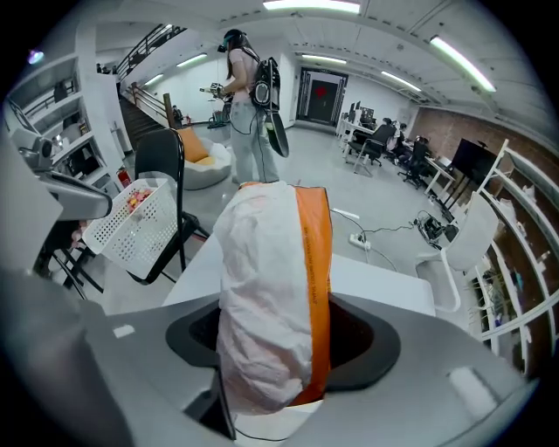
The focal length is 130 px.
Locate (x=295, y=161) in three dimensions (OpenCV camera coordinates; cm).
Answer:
(27.8, -114.9, 210.1)

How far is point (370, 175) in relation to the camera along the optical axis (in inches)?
84.00

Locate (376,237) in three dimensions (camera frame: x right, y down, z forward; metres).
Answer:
(0.936, 0.092, 1.114)

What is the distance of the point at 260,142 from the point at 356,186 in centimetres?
145.9

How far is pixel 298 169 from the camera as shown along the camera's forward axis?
1880 millimetres

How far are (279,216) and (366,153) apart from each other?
2.541 meters

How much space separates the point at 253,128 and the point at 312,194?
4.273 feet

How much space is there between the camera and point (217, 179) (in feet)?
4.719

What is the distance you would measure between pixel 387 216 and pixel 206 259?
1864mm

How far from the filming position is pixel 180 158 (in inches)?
14.53

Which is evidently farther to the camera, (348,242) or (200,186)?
(200,186)

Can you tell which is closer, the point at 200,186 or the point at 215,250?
the point at 215,250

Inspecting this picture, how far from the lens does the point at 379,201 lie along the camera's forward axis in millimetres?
1556

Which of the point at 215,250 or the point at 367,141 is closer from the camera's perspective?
the point at 215,250

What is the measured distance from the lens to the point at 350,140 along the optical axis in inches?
87.82

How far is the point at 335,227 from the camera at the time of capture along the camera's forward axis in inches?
45.56

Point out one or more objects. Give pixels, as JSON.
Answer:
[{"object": "orange-and-white bag", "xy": [267, 287]}]

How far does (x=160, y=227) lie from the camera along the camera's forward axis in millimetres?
398
